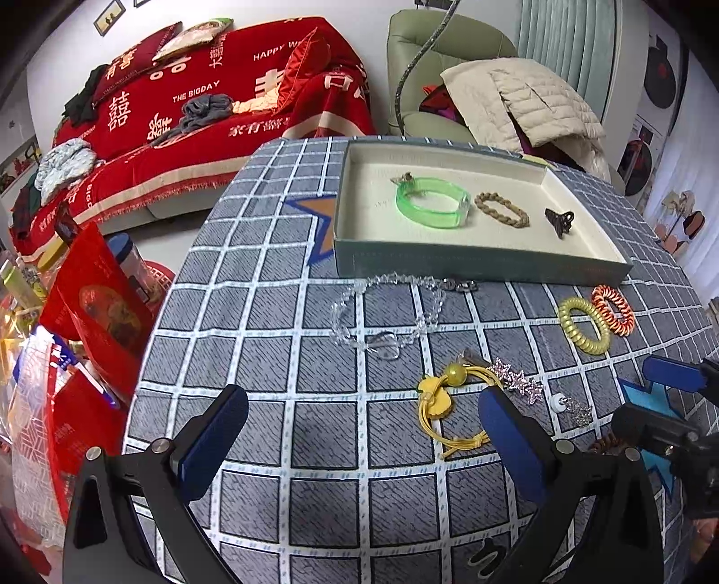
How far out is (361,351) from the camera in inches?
6.57

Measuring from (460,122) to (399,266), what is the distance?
0.760m

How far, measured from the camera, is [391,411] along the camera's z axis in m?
0.143

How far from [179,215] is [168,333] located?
4.797ft

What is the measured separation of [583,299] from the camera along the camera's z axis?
0.184m

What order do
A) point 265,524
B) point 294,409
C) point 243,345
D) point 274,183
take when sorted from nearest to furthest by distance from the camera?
point 265,524 < point 294,409 < point 243,345 < point 274,183

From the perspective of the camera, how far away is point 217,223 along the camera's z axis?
0.797 feet

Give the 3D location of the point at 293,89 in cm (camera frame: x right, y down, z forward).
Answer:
(-26.5, -82.7, 78.8)

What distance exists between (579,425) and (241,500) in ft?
0.682

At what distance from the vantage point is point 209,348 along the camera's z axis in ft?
0.534

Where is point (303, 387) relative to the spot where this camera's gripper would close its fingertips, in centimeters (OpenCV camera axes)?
(-3.4, 1.1, 2.1)

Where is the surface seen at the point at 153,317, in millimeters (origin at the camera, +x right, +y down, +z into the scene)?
(-396, 19, 414)

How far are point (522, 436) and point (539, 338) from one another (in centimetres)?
12.7

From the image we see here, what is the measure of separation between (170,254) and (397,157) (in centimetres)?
120.1

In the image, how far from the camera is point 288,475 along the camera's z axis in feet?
0.395

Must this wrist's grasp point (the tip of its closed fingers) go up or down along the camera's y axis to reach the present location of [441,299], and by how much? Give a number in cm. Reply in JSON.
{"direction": "up", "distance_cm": 4.0}

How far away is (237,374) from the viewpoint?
15.5 cm

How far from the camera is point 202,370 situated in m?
0.153

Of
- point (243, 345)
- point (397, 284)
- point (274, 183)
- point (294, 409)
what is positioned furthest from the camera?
point (274, 183)

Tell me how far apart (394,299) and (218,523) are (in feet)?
0.593

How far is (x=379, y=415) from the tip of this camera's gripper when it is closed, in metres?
0.028

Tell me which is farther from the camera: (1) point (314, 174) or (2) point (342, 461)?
(1) point (314, 174)

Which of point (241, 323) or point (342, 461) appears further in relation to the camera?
point (241, 323)

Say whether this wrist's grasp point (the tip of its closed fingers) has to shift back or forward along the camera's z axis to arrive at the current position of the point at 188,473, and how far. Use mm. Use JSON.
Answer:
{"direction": "back", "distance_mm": 74}

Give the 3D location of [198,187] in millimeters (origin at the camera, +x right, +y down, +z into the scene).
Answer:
(-656, -480, 889)

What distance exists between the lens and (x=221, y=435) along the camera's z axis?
0.263ft
